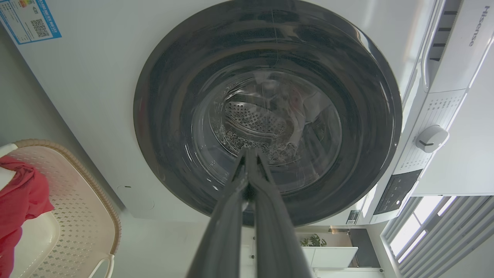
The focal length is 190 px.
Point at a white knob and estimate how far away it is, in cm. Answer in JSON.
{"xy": [432, 138], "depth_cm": 34.1}
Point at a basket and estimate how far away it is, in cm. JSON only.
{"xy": [77, 200], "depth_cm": 36.1}
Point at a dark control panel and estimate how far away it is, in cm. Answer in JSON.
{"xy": [397, 191], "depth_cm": 43.1}
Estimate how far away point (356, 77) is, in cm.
26.2
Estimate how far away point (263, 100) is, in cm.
35.5
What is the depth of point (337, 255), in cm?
239.1
